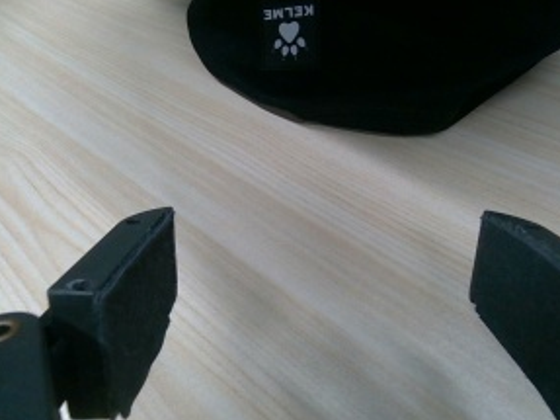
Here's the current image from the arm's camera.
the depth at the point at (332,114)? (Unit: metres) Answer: 0.183 m
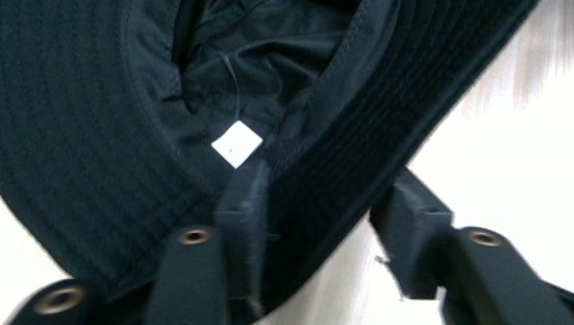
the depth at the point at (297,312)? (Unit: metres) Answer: 0.159 m
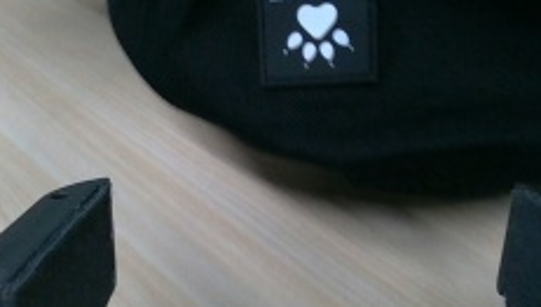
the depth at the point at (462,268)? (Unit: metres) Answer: 0.154 m
